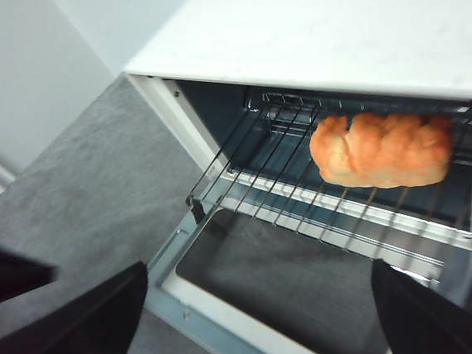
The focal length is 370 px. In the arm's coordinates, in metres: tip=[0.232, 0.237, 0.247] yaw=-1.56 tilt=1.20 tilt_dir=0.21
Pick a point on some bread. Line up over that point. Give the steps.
Bread: pixel (383, 149)
Going straight down, the gripper lands: below the picture
Gap right in the picture ≈ 0.051 m
Gap up in the picture ≈ 0.143 m
Picture right, in the arm's axes = (cos(yaw), sin(yaw)) = (cos(-1.56), sin(-1.56)) = (0.011, -1.000)
Picture up, in the arm's axes = (-sin(yaw), cos(yaw)) = (1.000, 0.011)
Move = gap right × picture right + gap up × picture up = 0.051 × (0.011, -1.000) + 0.143 × (1.000, 0.011) = (0.144, -0.049) m
Goal = tip + move = (0.232, 0.237) + (0.144, -0.049) = (0.376, 0.188) m
Distance to move = √(0.144² + (-0.049)²) = 0.152 m
Already lined up (within 0.02 m)? 0.152 ≥ 0.02, so no
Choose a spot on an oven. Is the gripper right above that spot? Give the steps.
Oven: pixel (343, 35)
Going straight down, the gripper lands: below the picture
Gap right in the picture ≈ 0.049 m
Gap up in the picture ≈ 0.156 m
Picture right, in the arm's axes = (cos(yaw), sin(yaw)) = (cos(-1.56), sin(-1.56)) = (0.011, -1.000)
Picture up, in the arm's axes = (-sin(yaw), cos(yaw)) = (1.000, 0.011)
Move = gap right × picture right + gap up × picture up = 0.049 × (0.011, -1.000) + 0.156 × (1.000, 0.011) = (0.157, -0.047) m
Goal = tip + move = (0.232, 0.237) + (0.157, -0.047) = (0.389, 0.190) m
Distance to move = √(0.157² + (-0.047)²) = 0.164 m
Lined up (within 0.02 m)? 0.164 ≥ 0.02, so no
